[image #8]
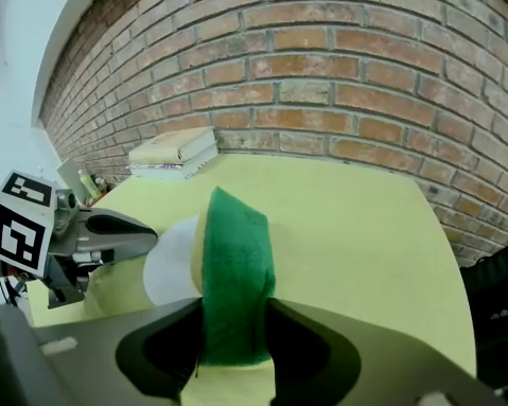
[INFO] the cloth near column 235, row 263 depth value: 9.8 centimetres
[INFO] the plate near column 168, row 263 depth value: 18.3 centimetres
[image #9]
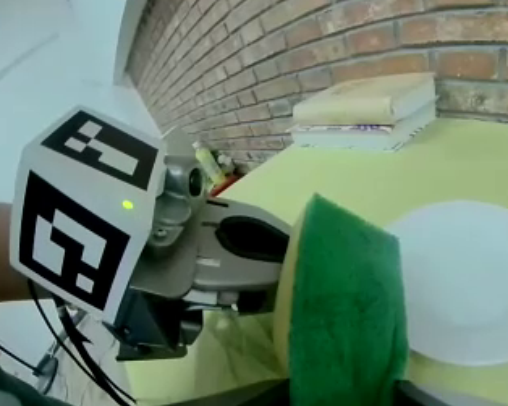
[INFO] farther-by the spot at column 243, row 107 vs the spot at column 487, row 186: 77.1 centimetres
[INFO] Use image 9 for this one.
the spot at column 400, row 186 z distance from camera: 25.2 centimetres
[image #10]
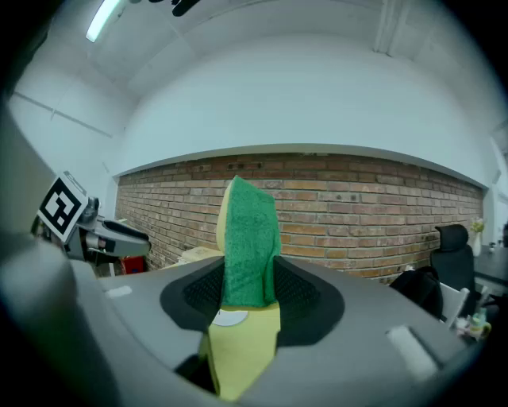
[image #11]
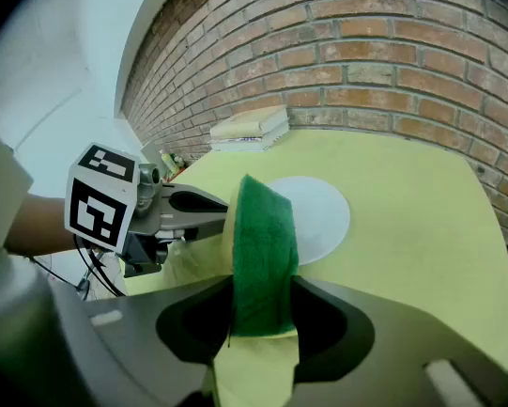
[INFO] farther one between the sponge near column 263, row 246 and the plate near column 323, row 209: the plate
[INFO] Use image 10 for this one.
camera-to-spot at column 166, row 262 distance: 82.6 centimetres
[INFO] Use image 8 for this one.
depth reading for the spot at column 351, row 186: 29.7 centimetres
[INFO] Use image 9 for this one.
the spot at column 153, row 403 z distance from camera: 18.6 centimetres
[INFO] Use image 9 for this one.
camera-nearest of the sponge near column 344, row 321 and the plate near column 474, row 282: the sponge
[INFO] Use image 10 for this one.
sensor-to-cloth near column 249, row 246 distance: 10.3 centimetres
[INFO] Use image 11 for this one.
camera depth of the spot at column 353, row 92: 25.4 centimetres
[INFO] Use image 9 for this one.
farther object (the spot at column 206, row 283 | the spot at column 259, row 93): the spot at column 259, row 93
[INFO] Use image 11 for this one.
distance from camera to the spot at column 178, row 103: 68.2 centimetres
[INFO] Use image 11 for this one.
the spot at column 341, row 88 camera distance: 26.6 centimetres
